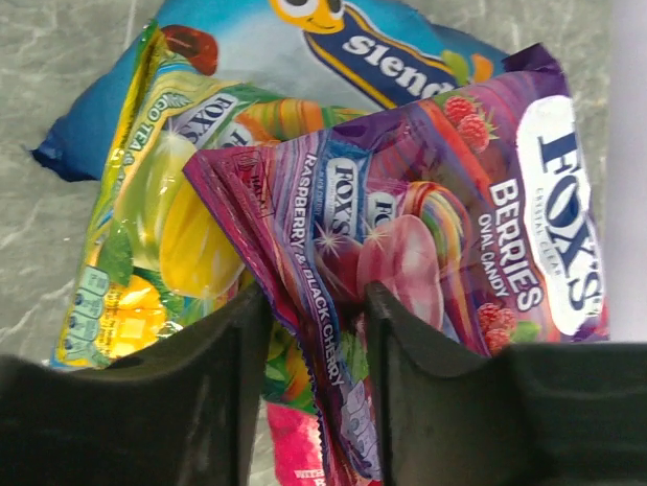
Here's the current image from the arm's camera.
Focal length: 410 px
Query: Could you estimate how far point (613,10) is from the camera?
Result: Close to 340 millimetres.
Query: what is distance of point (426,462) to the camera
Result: The camera is 65 millimetres from point (426,462).
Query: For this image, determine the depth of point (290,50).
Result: Estimated at 175 millimetres.
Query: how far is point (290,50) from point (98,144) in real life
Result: Around 91 millimetres.
